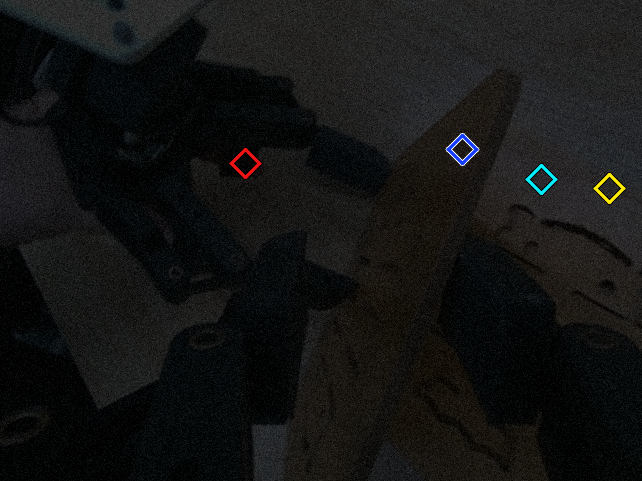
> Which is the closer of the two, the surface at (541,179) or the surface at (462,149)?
The surface at (462,149).
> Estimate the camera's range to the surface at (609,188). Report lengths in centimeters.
Roughly 16.7 cm.
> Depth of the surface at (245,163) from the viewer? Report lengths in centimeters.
Roughly 22.7 cm.
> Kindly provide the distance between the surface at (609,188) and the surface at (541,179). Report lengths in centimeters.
Roughly 2.6 cm.
